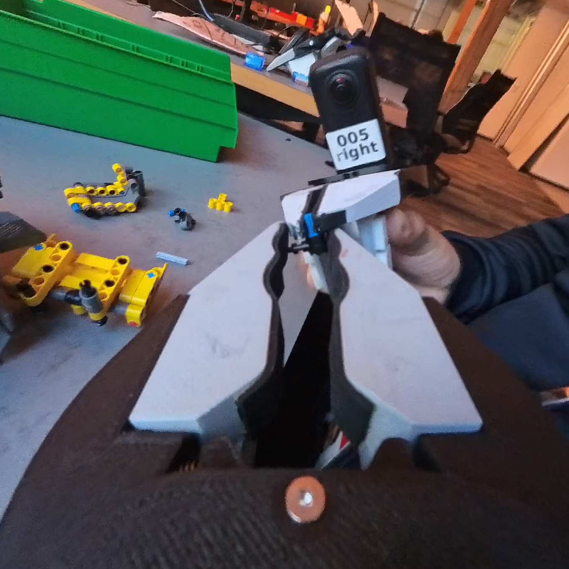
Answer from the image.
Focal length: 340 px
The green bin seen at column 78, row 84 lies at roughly 36.2 cm from the camera.
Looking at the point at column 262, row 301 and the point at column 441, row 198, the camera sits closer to the point at column 262, row 301.
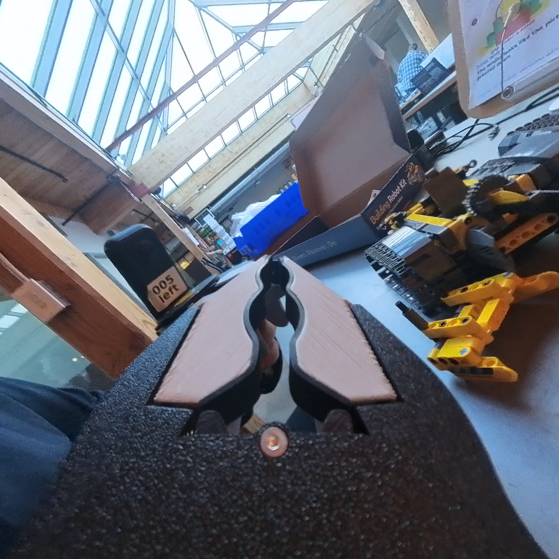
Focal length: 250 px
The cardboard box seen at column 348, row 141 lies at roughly 64.0 cm from the camera.
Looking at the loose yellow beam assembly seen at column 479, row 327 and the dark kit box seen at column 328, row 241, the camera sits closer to the loose yellow beam assembly.
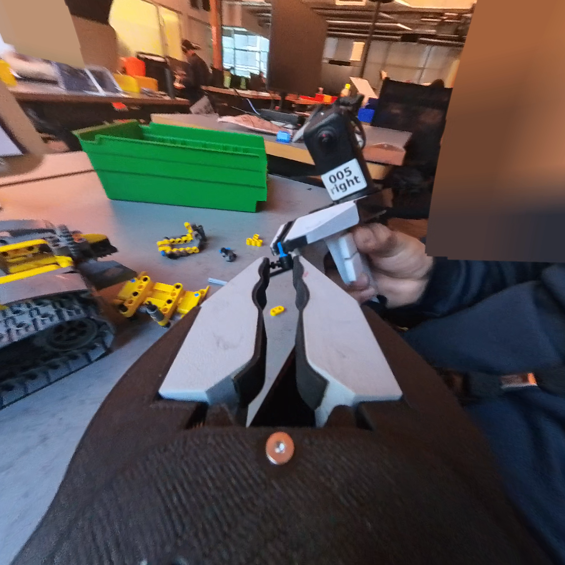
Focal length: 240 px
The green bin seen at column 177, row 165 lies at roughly 38.8 cm from the camera.
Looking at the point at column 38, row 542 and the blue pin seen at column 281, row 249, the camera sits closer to the point at column 38, row 542.
